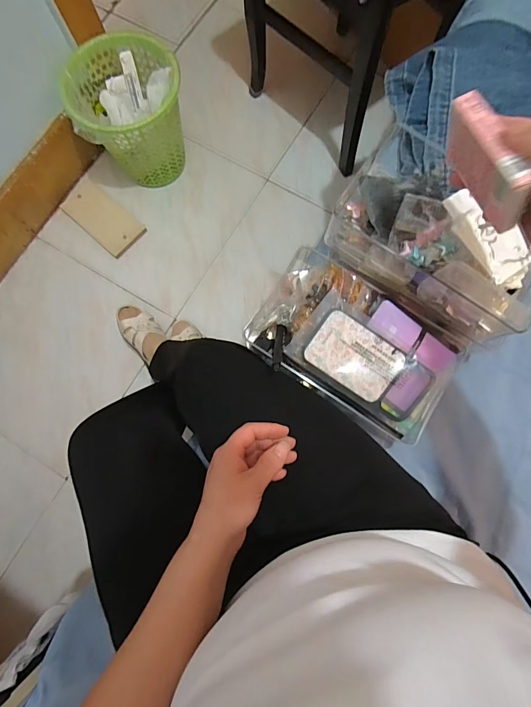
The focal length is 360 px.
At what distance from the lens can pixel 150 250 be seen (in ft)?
3.447

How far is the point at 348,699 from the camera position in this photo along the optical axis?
0.488 feet

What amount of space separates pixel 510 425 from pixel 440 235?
291 mm

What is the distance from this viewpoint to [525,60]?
58.8cm

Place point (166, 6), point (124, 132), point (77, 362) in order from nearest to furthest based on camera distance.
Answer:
point (124, 132), point (77, 362), point (166, 6)

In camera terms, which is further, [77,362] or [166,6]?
[166,6]

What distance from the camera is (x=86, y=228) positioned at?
1061 millimetres

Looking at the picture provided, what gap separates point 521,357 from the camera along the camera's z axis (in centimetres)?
52.0

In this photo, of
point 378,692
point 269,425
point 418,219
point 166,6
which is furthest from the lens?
point 166,6

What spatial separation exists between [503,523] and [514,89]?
25.38 inches

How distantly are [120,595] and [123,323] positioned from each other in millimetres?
618

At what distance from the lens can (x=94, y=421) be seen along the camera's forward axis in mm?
511

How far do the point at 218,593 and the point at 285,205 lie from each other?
98.4 cm

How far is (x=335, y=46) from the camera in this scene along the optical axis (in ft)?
4.035

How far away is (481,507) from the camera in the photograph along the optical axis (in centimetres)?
48.9

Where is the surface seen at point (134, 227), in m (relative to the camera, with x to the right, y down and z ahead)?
(-0.384, -0.371, 1.059)

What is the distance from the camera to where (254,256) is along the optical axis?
1.011 m

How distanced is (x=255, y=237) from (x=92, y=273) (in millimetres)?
477

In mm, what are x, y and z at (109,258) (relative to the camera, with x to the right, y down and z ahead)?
(-451, -274, 1041)

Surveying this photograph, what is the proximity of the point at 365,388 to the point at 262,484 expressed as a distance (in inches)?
7.68

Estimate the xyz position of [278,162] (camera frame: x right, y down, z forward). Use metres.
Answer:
(0.040, -0.585, 1.105)

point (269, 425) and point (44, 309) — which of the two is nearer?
point (269, 425)

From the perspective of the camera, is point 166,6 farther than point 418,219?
Yes
